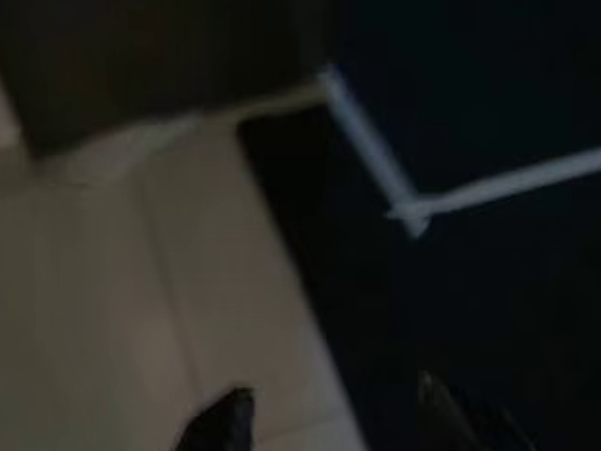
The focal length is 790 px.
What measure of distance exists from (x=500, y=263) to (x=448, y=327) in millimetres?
121

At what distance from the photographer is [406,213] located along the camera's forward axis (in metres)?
1.07

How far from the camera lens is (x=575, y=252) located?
3.334 ft

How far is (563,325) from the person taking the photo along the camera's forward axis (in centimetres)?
94.4

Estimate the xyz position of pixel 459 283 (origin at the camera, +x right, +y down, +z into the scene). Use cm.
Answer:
(20.1, 7.4, 99.4)

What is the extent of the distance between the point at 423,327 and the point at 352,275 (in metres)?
0.12

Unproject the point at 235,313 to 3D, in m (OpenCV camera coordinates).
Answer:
(-0.082, 0.112, 0.982)

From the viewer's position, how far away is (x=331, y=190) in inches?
43.84

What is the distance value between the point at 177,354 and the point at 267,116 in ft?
1.44

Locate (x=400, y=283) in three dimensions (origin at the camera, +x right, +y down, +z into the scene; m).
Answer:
(0.127, 0.074, 0.999)

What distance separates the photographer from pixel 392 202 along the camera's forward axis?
43.02 inches

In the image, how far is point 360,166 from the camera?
1.14m

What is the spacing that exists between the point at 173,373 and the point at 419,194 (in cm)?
42.1

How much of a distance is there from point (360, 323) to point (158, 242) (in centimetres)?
30.3

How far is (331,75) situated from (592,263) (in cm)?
51.1

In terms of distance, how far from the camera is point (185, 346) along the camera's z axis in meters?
0.95

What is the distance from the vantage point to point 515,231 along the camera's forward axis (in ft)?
3.43

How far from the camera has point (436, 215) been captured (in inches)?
42.18
